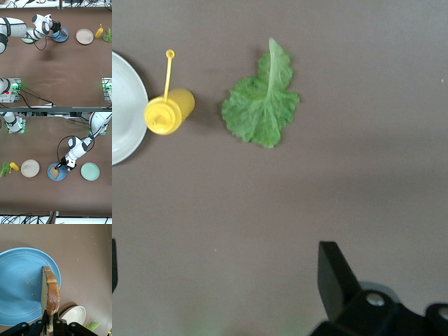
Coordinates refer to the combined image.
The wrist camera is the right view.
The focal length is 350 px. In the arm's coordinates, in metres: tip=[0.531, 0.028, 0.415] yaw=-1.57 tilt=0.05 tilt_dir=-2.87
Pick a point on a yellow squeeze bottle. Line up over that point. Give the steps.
Yellow squeeze bottle: pixel (168, 111)
Where the gripper would land: (231, 120)
Gap right in the image: about -0.073 m
Gap up in the image: about 0.034 m
Image right, in the arm's axes = (cos(yaw), sin(yaw)) = (cos(-1.57), sin(-1.57)) = (0.001, -1.000)
Image up, in the arm's axes = (-sin(yaw), cos(yaw)) = (1.000, 0.001)
Move = gap right * image right + gap up * image up = -0.073 * (0.001, -1.000) + 0.034 * (1.000, 0.001) = (0.034, 0.073) m
Goal = tip + move = (0.531, 0.028) + (0.034, 0.073) = (0.565, 0.101) m
Distance to move = sqrt(0.034^2 + 0.073^2) = 0.081 m
Lined up to begin with (within 0.02 m)? 0.081 >= 0.02, so no
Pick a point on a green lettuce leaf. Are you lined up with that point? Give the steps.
Green lettuce leaf: pixel (262, 100)
Where the gripper would land: (231, 120)
Gap right in the image: about 0.049 m
Gap up in the image: about 0.034 m
Image right, in the arm's axes = (cos(yaw), sin(yaw)) = (cos(-1.57), sin(-1.57)) = (0.001, -1.000)
Image up, in the arm's axes = (-sin(yaw), cos(yaw)) = (1.000, 0.001)
Move = gap right * image right + gap up * image up = 0.049 * (0.001, -1.000) + 0.034 * (1.000, 0.001) = (0.034, -0.049) m
Goal = tip + move = (0.531, 0.028) + (0.034, -0.049) = (0.565, -0.021) m
Distance to move = sqrt(0.034^2 + (-0.049)^2) = 0.060 m
Lined up (within 0.02 m)? 0.060 >= 0.02, so no
